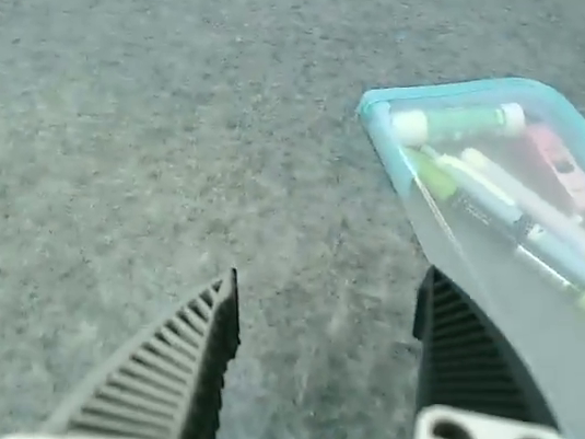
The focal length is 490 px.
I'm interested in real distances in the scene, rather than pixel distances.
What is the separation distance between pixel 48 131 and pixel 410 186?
202 mm

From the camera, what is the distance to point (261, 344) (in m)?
0.212

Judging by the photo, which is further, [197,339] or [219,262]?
[219,262]

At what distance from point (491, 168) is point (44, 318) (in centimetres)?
22.6

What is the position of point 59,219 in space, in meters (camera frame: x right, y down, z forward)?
(-0.114, 0.000, 0.242)

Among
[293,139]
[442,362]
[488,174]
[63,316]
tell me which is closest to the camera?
[442,362]

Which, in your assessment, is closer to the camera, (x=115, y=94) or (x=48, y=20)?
(x=115, y=94)

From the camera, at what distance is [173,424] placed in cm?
8.1

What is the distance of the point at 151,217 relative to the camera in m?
0.246

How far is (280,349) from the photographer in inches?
8.33

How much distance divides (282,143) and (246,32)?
107 millimetres

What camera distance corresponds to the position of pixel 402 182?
0.268 metres

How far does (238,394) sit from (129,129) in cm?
16.2

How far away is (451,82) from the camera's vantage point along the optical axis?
0.323 meters

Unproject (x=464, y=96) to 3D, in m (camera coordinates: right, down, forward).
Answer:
(0.105, -0.075, 0.302)

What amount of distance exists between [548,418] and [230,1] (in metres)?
0.350

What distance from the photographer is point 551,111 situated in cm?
28.8

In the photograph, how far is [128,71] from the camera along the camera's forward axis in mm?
308

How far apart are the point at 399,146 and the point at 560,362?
0.432ft

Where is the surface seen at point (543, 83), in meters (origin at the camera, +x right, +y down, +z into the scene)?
(0.168, -0.090, 0.329)

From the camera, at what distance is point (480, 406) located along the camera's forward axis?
0.275 ft

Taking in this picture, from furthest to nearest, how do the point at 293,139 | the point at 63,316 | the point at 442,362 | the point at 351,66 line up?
1. the point at 351,66
2. the point at 293,139
3. the point at 63,316
4. the point at 442,362

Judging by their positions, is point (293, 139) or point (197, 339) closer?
point (197, 339)
